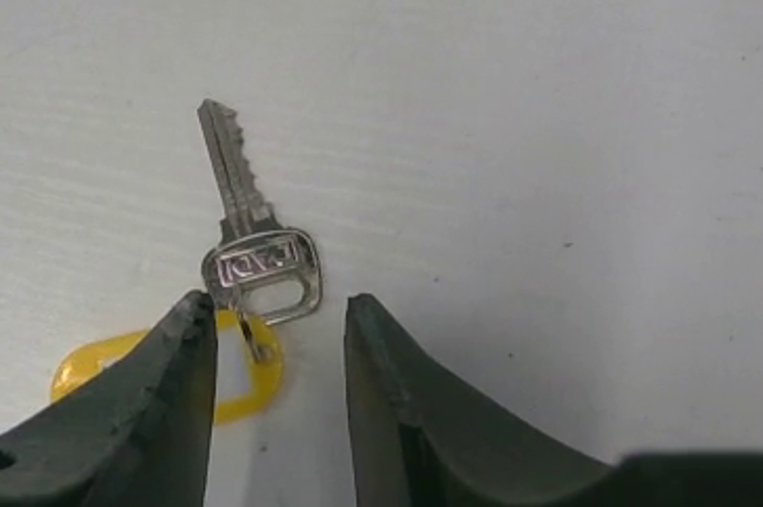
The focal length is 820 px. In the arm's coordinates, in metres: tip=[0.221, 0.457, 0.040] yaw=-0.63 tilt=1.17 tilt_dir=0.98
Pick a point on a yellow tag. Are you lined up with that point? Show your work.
Yellow tag: at (265, 367)
Spot straight below the gripper: (288, 329)
Gap right in the image ≈ -0.005 m
Gap up in the image ≈ -0.007 m
Image right, in the arm's axes = (cos(yaw), sin(yaw)) = (cos(-0.63), sin(-0.63)) = (0.808, -0.589)
Image up, in the arm's axes = (-sin(yaw), cos(yaw)) = (0.589, 0.808)
Move = gap right × image right + gap up × image up = -0.005 × (0.808, -0.589) + (-0.007) × (0.589, 0.808) = (-0.008, -0.003) m
Goal = tip + move = (0.221, 0.457) + (-0.008, -0.003) = (0.213, 0.454) m
Length of the move = √((-0.008)² + (-0.003)²) = 0.009 m
Lined up (within 0.02 m)? 0.009 < 0.02, so yes
